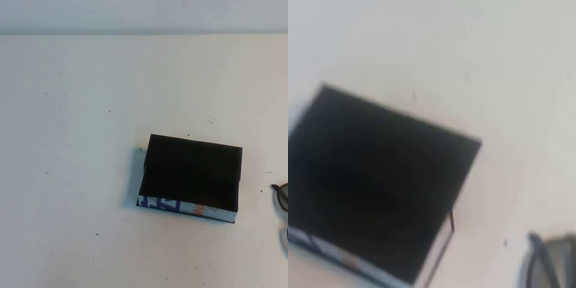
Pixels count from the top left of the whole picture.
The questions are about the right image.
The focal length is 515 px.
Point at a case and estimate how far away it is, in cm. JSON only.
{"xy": [366, 180], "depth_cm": 44.0}
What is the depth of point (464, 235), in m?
0.445
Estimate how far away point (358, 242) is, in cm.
41.1
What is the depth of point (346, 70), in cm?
56.6
